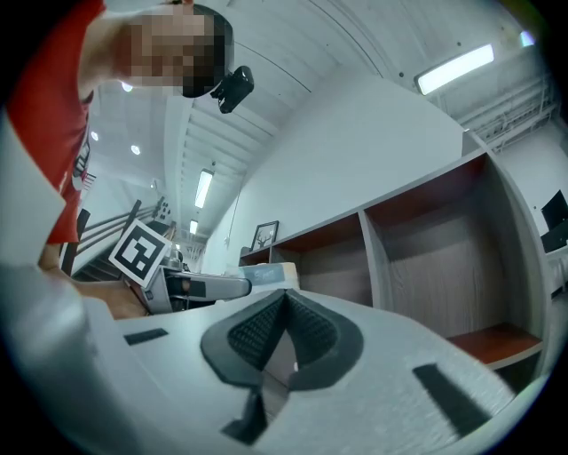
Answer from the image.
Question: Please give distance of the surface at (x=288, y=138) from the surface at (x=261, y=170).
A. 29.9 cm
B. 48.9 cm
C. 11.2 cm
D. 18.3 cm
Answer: B.

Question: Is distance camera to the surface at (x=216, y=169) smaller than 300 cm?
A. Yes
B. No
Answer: A.

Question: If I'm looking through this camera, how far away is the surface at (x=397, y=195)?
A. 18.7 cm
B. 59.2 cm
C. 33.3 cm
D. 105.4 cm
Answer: A.

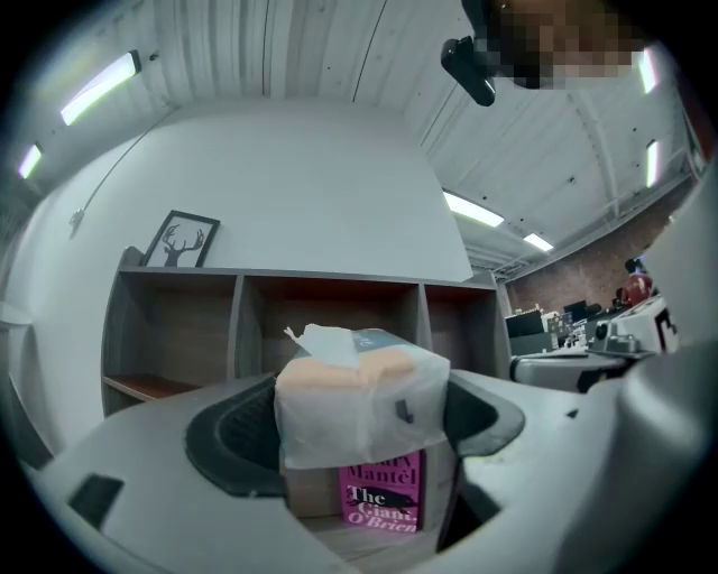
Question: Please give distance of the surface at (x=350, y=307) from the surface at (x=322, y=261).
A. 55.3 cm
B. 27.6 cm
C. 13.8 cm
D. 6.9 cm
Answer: C.

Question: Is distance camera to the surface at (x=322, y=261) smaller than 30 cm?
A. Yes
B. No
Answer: B.

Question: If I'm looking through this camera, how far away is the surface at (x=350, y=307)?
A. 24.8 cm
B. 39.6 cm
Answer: B.

